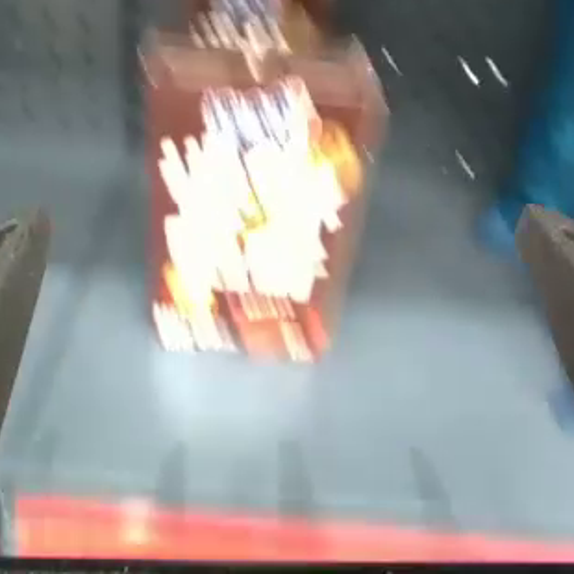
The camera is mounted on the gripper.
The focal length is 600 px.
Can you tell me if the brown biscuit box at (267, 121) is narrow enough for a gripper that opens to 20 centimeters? Yes.
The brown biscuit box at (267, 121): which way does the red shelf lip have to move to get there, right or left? Right.
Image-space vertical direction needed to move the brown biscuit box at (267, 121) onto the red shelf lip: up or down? Down.
